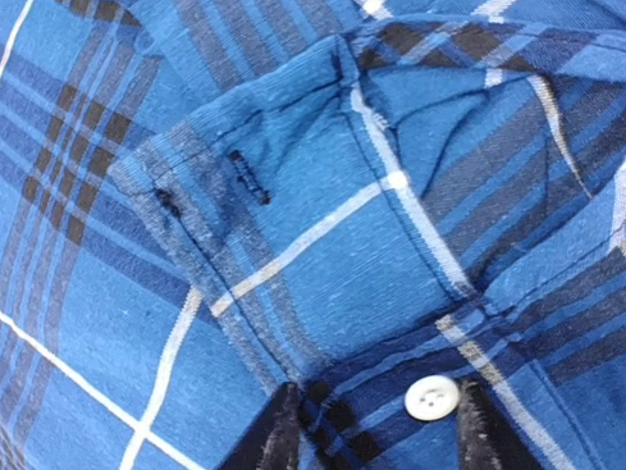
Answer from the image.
Before grasping, the arm should get the white button located at (x=430, y=397) into the image centre. Should the camera yaw left or right?
right

In top-left-origin pixel coordinates, would checking whether the y of the folded cuff exceeds the y of the white button located at (x=430, y=397) return true?
no

